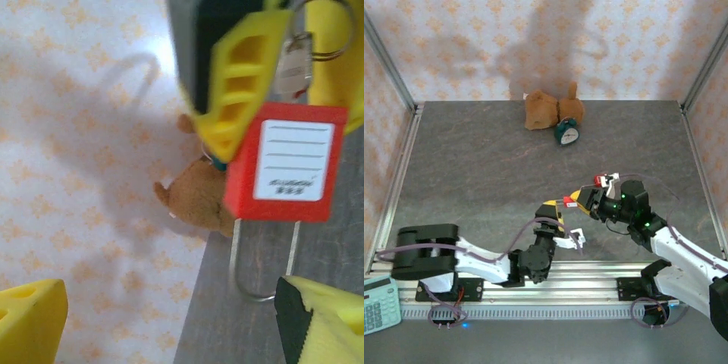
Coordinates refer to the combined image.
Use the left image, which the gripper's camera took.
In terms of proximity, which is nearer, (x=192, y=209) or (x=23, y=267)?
(x=192, y=209)

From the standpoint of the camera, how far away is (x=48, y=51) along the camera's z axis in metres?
0.617

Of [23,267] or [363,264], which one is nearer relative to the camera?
[363,264]

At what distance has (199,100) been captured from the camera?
95mm

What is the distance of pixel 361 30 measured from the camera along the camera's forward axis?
0.331 ft

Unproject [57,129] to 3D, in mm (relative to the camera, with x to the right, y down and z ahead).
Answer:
(-279, -118, 648)

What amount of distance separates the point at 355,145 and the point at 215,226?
11.40 inches

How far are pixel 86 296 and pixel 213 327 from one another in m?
0.338

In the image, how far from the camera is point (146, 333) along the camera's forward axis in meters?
0.763

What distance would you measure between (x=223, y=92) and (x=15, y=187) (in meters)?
0.691

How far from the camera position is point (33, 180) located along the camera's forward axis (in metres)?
0.662

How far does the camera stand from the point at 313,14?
0.405 ft

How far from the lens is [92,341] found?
2.461ft

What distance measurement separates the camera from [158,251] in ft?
2.383

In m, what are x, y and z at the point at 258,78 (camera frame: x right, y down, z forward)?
(0.023, -0.031, 0.092)

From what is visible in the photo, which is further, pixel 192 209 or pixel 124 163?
pixel 124 163

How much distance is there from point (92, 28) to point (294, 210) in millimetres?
648
